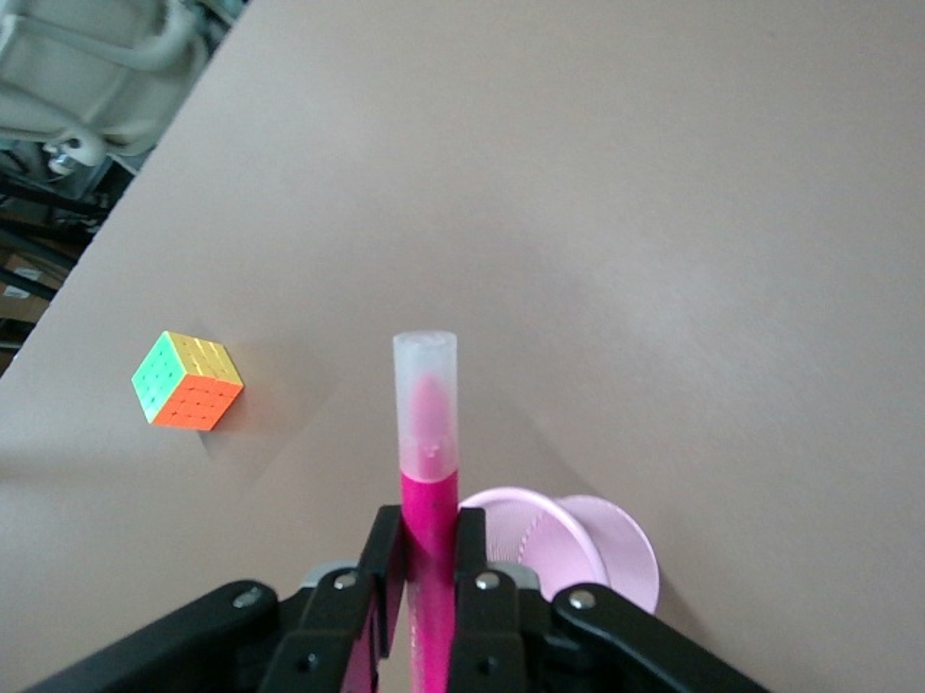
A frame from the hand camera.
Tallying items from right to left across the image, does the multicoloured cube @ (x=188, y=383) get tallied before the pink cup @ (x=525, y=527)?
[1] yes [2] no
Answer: 2
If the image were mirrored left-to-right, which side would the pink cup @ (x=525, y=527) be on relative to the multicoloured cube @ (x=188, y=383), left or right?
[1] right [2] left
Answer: 2
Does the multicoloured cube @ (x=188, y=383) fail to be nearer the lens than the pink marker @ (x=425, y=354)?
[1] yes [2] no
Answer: 1
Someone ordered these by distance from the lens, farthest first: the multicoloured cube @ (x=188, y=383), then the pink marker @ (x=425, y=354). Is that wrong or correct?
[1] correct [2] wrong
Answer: 1
